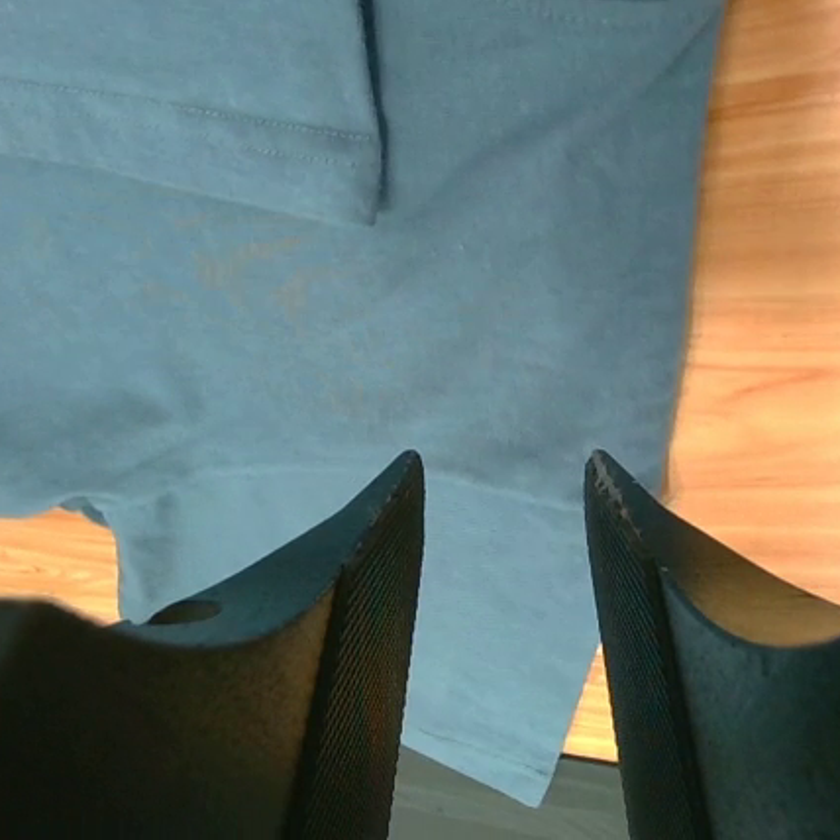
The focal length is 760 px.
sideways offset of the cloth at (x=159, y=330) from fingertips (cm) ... left 10.7
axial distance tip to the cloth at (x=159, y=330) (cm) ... 7.8
